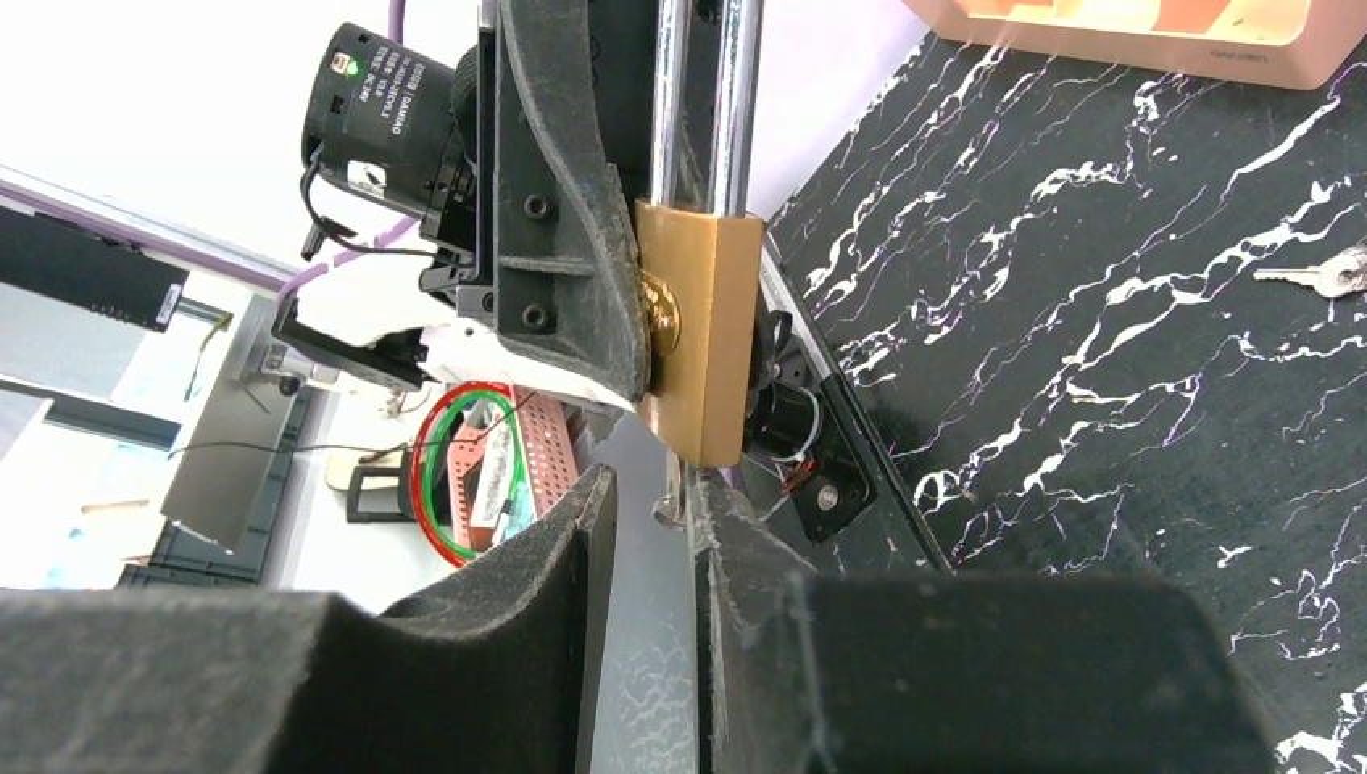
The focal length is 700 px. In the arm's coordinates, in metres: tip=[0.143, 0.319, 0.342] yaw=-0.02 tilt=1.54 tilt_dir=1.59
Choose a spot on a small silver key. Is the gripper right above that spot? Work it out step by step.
Small silver key: pixel (1335, 278)
Going straight down, the gripper lands at: (1252, 690)
Offset right in the image ≈ 0.112 m
Offset up in the image ≈ 0.160 m
Image right, in the arm's axes = (cos(yaw), sin(yaw)) = (cos(-0.02), sin(-0.02)) = (1.000, -0.020)
Image up, in the arm's axes = (-sin(yaw), cos(yaw)) = (0.020, 1.000)
Move = offset right × image right + offset up × image up = 0.112 × (1.000, -0.020) + 0.160 × (0.020, 1.000) = (0.115, 0.158) m
Goal = tip + move = (0.143, 0.319) + (0.115, 0.158) = (0.258, 0.477) m
Distance to move = √(0.115² + 0.158²) = 0.195 m
Lined up (within 0.02 m)? 0.195 ≥ 0.02, so no
